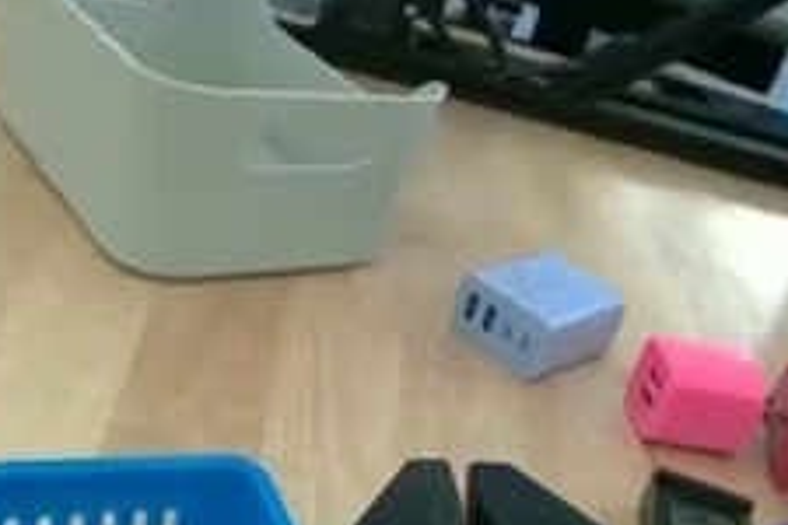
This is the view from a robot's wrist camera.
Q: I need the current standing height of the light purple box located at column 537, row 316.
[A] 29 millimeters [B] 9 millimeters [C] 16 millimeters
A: [A]
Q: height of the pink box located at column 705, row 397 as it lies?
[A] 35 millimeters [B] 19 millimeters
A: [A]
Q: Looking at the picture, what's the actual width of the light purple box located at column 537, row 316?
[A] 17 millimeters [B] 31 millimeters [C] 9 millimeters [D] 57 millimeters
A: [D]
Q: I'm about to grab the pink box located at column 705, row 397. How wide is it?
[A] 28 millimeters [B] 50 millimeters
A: [B]
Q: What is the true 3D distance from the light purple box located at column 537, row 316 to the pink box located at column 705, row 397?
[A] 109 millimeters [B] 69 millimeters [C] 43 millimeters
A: [B]
